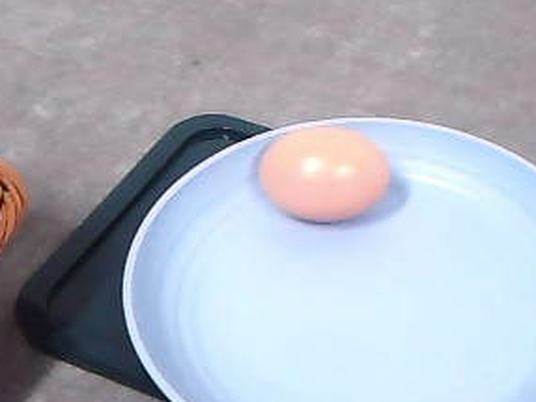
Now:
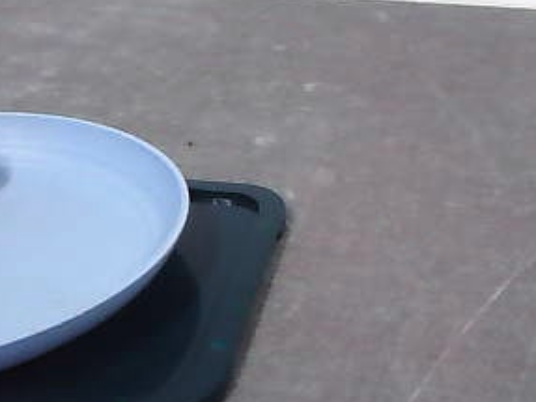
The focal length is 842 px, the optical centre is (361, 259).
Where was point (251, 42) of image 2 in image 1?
out of view
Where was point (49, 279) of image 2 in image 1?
[470, 342]
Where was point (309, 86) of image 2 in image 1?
out of view
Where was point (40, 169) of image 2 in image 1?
[445, 188]
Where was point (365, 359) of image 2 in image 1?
out of view
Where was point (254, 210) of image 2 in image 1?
out of view
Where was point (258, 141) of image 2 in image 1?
out of view
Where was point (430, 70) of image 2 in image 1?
out of view
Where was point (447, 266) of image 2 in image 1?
out of view
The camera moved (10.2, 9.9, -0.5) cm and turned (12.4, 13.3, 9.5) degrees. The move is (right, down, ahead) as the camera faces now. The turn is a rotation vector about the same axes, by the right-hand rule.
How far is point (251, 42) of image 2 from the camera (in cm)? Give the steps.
In image 1: out of view, so can't triangulate
Depth by eye ≈ 60.5 cm
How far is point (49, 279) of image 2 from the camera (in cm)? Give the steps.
In image 1: (470, 342)
Lens distortion: small
With the camera's turn undone = (470, 342) rotated by (-12.4, -13.3, -9.5) degrees = (303, 528)
Parallax in x = 303 - 49 = 254 px
Pixels from centre = 303 - 361 = -58 px
Depth = (focal length · move right - pixels from centre · move ahead) / parallax = (842 · 10.2 - (-58) · (-0.5)) / 254 = (8588.4 - 29) / 254 = 8559.4 / 254 = 33.7 cm
